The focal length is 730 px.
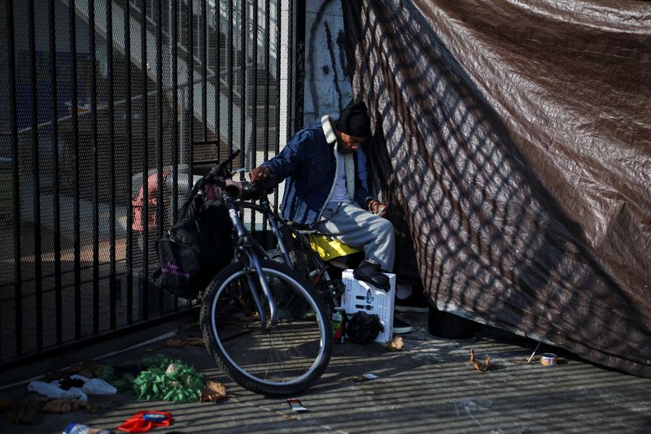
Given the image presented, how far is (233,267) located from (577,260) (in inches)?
93.5

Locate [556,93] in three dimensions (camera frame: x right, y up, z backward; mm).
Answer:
(1607, 859, -5109)

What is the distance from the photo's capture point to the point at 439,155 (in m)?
5.58

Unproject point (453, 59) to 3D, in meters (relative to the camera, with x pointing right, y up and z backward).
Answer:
(0.97, 1.19, -5.52)

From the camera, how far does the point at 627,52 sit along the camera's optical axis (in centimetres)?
481

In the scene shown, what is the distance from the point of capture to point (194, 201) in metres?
4.84

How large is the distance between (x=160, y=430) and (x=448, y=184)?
2.82 metres

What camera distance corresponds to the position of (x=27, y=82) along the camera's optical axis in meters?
4.18

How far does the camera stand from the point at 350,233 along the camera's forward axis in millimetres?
5797

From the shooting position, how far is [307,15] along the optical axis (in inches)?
258

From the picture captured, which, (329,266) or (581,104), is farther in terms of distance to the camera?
(329,266)

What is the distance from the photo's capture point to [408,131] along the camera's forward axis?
19.0 ft

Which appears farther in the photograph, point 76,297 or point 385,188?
point 385,188

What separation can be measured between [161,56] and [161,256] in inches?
57.4

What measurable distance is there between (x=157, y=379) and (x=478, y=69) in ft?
10.3

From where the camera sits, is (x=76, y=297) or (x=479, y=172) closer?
(x=76, y=297)

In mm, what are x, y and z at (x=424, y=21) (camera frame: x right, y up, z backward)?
(763, 1510, -5660)

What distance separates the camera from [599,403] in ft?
15.1

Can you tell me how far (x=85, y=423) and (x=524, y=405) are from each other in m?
2.56

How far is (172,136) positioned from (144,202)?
0.54 meters

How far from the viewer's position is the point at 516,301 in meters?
5.34
